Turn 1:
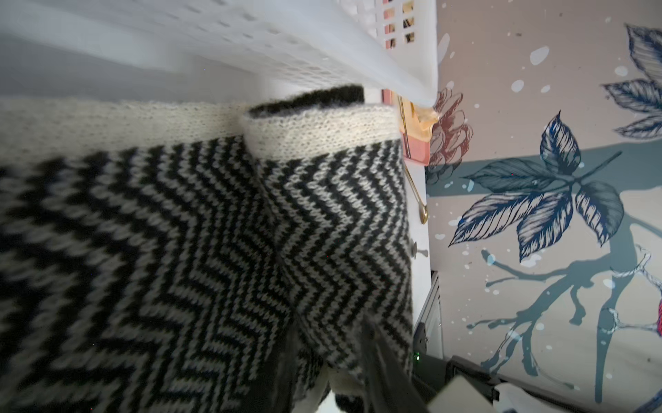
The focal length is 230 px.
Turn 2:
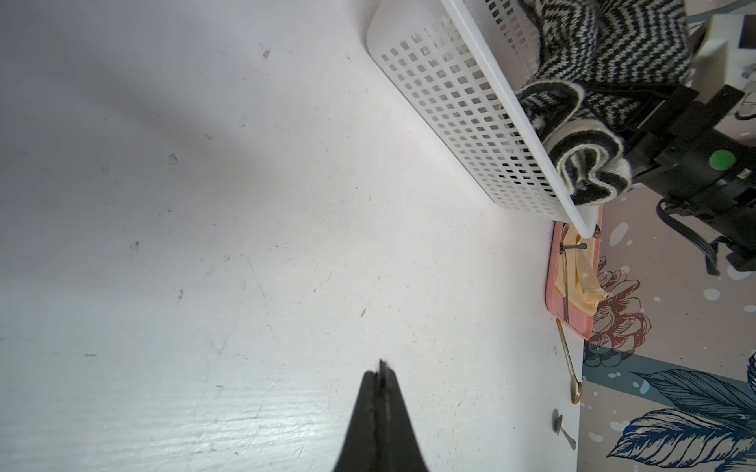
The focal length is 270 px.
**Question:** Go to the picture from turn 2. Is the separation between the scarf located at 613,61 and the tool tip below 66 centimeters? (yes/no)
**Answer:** Yes.

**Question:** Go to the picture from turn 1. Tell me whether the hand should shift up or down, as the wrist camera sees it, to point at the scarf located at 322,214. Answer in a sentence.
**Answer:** I'd say up.

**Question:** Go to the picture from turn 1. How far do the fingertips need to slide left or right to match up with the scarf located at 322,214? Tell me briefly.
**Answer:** About 0.3 centimeters left, I think.

